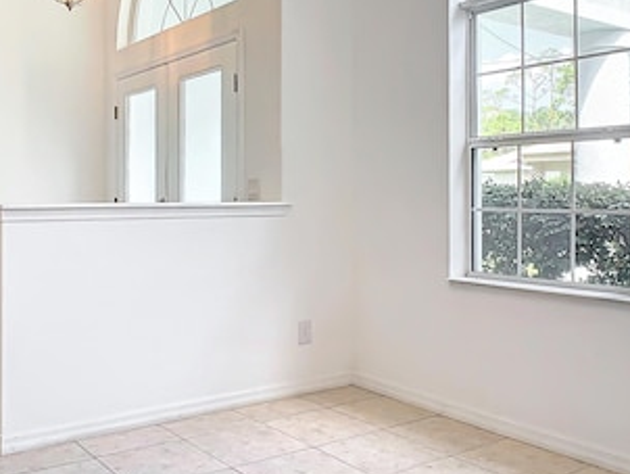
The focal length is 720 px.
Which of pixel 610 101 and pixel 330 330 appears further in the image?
pixel 330 330

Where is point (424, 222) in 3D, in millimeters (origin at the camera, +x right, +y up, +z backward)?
(555, 81, -3722)

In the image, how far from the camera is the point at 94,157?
6056 millimetres

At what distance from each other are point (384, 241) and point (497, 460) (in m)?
1.31

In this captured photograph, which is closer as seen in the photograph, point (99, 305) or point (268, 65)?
point (99, 305)

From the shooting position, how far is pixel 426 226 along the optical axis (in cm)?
371

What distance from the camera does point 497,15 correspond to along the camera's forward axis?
11.3 feet

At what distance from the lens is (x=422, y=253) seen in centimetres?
375

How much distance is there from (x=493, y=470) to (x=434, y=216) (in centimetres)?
124

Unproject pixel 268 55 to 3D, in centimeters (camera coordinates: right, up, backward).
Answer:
(-26, 101, -394)

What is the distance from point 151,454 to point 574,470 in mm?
1727

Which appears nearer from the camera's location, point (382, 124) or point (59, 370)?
point (59, 370)

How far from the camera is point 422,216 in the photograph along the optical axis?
3.73 meters

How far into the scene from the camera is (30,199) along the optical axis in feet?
18.7

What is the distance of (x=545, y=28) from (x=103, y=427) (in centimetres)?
271

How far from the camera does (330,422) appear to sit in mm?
3537

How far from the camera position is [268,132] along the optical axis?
13.0 ft

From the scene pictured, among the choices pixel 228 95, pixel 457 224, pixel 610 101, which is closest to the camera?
pixel 610 101

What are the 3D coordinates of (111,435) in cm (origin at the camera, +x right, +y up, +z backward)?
(-93, -90, -331)

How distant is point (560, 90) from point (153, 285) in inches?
81.3

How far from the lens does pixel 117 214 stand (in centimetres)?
328

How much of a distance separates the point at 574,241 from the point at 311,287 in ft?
4.74

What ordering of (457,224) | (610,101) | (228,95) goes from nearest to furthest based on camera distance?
(610,101)
(457,224)
(228,95)
